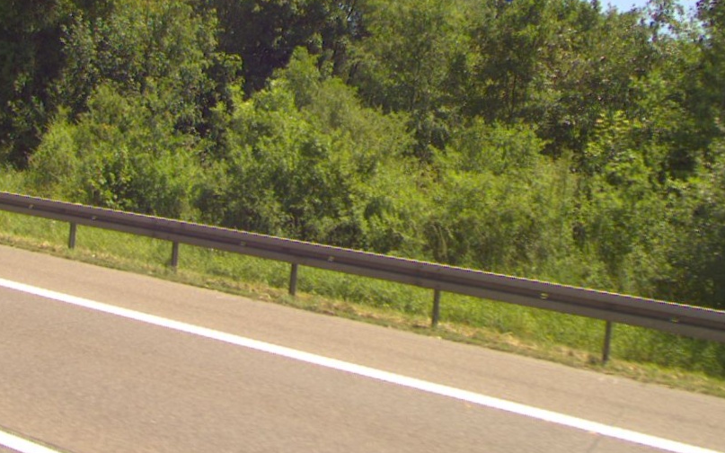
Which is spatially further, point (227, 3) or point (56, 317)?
point (227, 3)

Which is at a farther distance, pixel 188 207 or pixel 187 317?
pixel 188 207

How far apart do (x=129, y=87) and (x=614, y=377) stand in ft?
70.1

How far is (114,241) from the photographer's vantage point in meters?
15.8

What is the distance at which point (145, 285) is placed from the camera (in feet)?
37.0

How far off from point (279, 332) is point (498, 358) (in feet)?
7.59

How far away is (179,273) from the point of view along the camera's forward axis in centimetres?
1333

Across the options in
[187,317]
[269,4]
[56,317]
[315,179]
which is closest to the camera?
[56,317]

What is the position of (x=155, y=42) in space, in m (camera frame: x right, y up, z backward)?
(-6.99, 6.01, -29.18)

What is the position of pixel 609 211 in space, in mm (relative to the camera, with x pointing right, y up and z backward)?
(4018, 260, -15832)

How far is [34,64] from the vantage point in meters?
27.9

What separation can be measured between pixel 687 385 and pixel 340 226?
7108 millimetres

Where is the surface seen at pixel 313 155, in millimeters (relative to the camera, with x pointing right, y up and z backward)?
(-948, 1263, -16451)

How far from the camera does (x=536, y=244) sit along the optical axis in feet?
50.8

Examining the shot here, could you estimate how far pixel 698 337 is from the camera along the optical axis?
10.1m

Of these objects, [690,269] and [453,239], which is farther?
[453,239]

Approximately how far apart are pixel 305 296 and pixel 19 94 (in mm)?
18903

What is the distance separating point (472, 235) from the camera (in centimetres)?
1517

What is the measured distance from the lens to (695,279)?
13.3m

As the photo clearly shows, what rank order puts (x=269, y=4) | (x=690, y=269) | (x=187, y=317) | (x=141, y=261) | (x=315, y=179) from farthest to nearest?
(x=269, y=4)
(x=315, y=179)
(x=141, y=261)
(x=690, y=269)
(x=187, y=317)

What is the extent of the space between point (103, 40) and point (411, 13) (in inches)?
465

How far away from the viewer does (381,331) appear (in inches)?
410

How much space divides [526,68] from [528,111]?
54.4 inches
